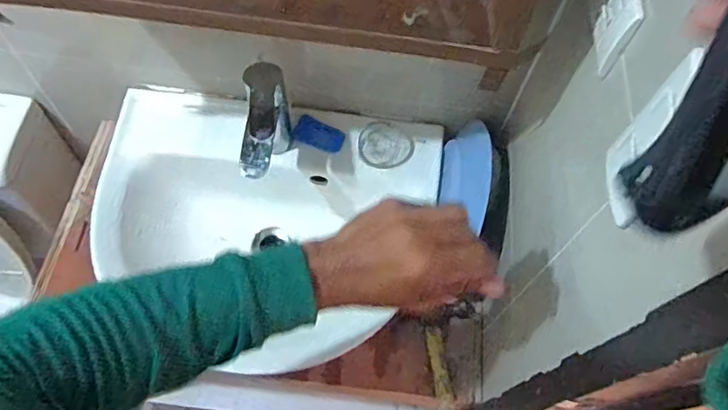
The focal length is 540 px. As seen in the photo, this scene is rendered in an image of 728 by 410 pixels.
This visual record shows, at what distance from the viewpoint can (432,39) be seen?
0.488 meters

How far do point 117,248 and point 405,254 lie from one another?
51.1cm

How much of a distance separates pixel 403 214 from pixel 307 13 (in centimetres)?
22.3

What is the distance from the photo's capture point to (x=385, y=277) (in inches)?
15.45

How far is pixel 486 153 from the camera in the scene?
2.277 feet

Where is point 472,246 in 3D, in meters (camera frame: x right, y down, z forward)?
(0.081, 0.031, 0.399)

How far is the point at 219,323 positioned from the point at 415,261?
145 millimetres

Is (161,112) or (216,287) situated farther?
(161,112)

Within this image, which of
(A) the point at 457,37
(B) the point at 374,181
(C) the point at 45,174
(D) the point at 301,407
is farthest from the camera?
(D) the point at 301,407

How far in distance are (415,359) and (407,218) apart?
40.1cm

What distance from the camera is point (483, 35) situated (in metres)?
0.478

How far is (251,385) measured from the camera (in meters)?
1.253

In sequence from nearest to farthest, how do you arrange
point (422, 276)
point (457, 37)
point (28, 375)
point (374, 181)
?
point (28, 375) → point (422, 276) → point (457, 37) → point (374, 181)

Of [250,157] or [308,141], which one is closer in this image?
[250,157]

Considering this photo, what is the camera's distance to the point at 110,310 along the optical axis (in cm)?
35.4

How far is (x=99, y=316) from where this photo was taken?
34.8 centimetres

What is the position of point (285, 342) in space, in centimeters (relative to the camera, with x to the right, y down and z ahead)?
(-9.5, 16.7, 65.2)

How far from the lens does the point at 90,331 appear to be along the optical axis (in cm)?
33.9

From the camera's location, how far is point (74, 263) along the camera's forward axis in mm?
805

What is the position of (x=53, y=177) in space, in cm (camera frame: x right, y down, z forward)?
(-53.0, -4.7, 91.5)

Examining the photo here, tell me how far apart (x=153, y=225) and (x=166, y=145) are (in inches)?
4.74

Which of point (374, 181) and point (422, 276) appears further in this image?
point (374, 181)

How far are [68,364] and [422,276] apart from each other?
0.231 m
